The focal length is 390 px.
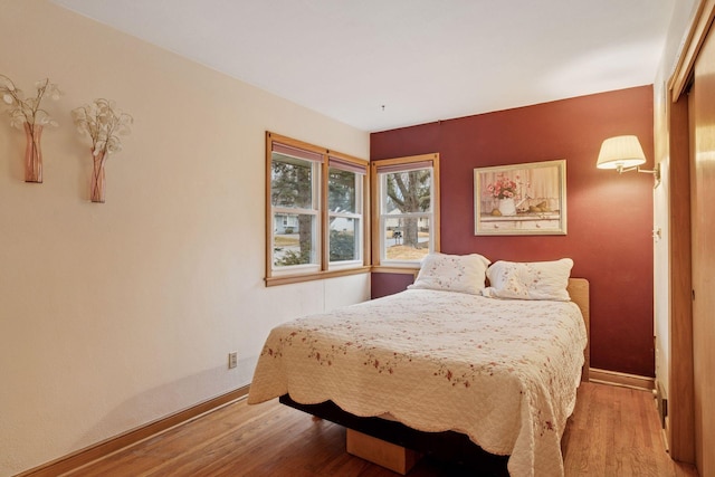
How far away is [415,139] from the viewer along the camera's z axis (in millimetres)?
4242

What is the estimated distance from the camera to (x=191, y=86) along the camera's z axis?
2654mm

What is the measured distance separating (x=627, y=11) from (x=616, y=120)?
1301 millimetres

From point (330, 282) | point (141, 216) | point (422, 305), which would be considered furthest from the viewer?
point (330, 282)

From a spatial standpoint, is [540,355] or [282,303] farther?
[282,303]

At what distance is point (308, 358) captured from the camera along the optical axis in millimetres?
2119

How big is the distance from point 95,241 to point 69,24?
116 cm

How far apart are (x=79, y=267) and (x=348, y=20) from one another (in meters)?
1.99

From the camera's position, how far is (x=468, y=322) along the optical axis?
2.46 meters

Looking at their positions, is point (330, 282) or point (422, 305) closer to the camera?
point (422, 305)

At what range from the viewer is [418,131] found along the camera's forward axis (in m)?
4.22

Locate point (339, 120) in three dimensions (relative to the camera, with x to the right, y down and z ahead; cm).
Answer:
(-19, -122, 402)

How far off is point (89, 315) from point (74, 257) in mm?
329

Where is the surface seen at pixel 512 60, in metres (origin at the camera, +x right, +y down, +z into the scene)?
(1.06, -1.22, 2.67)

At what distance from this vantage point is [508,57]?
8.60ft

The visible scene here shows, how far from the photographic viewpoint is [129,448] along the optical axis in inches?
87.6

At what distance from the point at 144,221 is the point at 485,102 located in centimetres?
291

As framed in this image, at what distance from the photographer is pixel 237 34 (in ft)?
7.61

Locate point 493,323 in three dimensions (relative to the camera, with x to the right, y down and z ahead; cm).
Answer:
(84, 53, 242)

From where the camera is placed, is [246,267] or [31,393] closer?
[31,393]

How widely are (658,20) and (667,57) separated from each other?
0.24 m

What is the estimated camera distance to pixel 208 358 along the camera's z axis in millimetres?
2748

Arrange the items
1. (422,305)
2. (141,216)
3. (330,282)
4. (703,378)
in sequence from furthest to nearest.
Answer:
(330,282) → (422,305) → (141,216) → (703,378)
